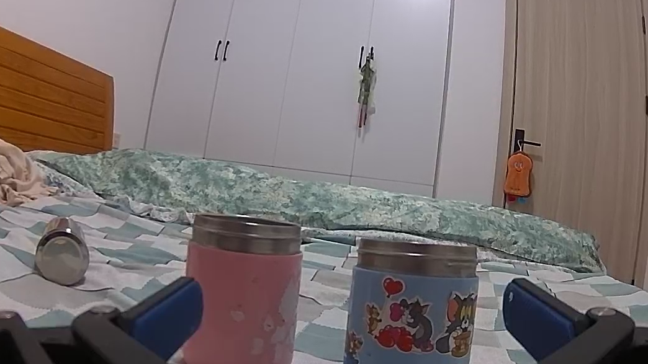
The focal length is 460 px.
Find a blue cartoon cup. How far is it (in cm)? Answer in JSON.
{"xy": [413, 324], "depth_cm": 25.5}
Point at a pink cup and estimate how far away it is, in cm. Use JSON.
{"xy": [245, 299], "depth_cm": 28.4}
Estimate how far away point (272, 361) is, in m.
0.29
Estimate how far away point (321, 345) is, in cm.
40.1
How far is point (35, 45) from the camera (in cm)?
159.3
